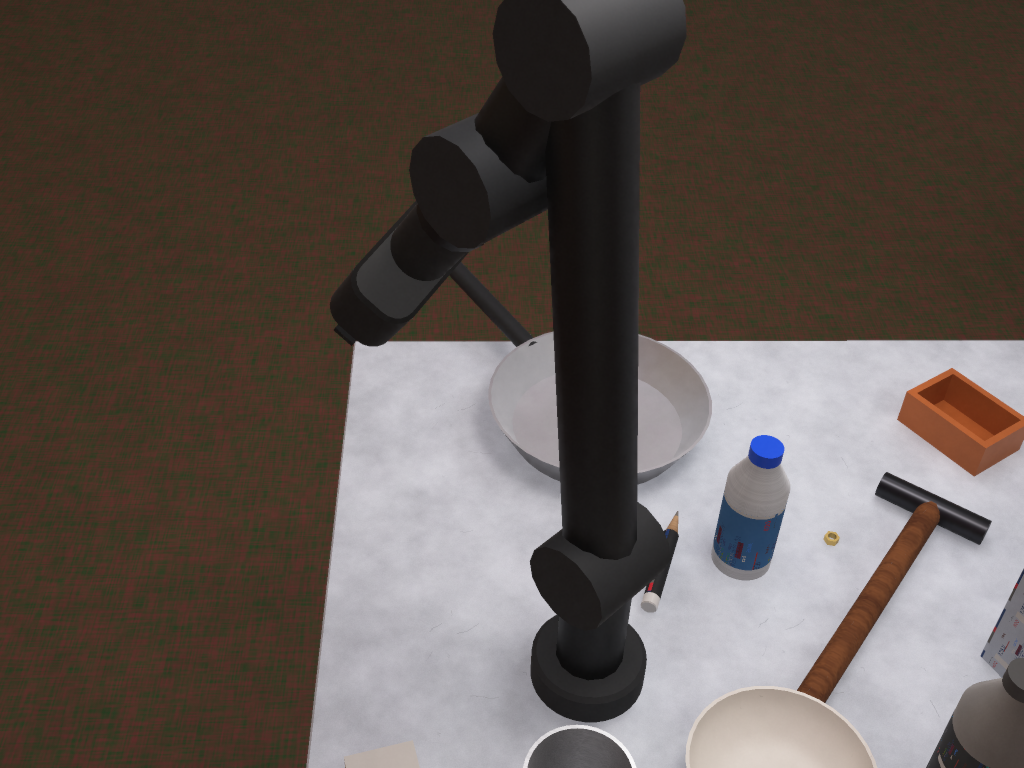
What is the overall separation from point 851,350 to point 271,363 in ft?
4.266

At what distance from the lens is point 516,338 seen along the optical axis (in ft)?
4.213

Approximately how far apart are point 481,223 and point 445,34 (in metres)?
2.999

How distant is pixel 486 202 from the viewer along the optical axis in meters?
0.687

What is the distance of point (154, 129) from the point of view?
3016 millimetres

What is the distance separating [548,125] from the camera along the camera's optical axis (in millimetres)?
664

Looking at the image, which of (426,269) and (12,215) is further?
(12,215)

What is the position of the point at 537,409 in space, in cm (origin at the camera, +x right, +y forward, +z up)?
(2.8, 125.1, -2.8)

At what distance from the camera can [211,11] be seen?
142.16 inches

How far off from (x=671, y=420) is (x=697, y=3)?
9.437ft

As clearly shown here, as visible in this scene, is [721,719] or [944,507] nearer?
[721,719]

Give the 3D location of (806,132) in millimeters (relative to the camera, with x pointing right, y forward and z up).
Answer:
(810, 3099, 692)

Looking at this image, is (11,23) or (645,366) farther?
(11,23)

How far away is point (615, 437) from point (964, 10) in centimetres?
356.6

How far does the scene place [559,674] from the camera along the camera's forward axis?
952 mm

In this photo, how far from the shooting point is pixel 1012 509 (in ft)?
3.804

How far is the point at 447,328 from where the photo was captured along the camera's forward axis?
2.395 meters
